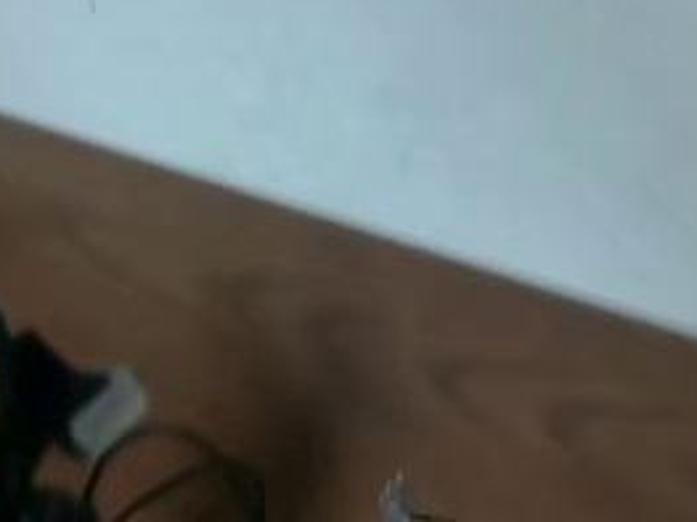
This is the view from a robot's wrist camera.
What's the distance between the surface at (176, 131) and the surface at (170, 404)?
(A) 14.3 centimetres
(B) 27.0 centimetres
(B) 27.0 centimetres

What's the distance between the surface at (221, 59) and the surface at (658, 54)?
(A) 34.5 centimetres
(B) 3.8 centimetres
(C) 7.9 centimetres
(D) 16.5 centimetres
(A) 34.5 centimetres

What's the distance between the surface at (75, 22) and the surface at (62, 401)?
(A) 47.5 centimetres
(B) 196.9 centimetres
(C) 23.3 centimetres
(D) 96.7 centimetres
(A) 47.5 centimetres

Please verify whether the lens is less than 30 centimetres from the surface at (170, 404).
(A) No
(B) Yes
(A) No

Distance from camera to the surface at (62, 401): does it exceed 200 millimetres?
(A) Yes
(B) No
(A) Yes

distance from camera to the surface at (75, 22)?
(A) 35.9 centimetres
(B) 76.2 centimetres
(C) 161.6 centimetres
(B) 76.2 centimetres

